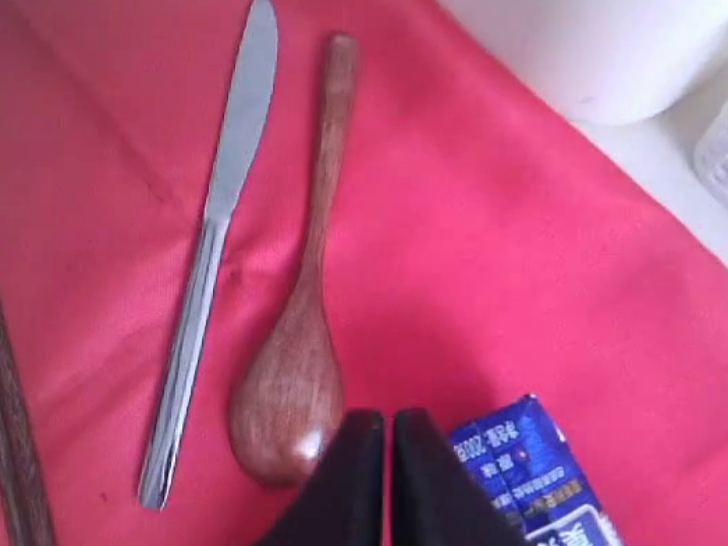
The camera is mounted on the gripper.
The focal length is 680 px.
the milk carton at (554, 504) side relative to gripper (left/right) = right
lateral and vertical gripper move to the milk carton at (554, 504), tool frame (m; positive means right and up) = (0.048, -0.054)
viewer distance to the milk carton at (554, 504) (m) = 0.188
